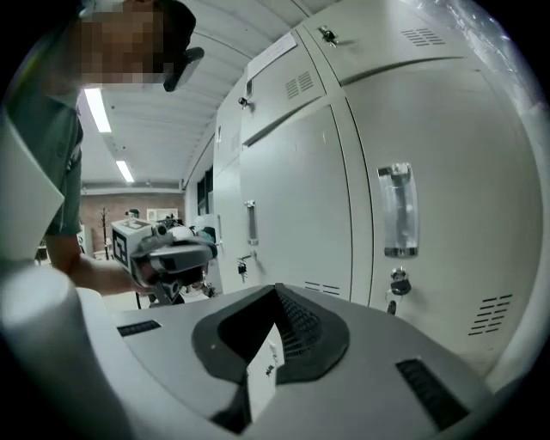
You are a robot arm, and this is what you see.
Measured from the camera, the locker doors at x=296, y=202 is 9.3 inches away.
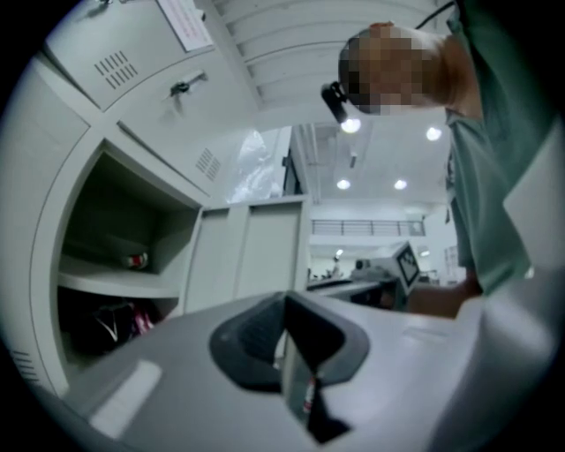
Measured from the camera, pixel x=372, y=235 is 221.7 inches away.
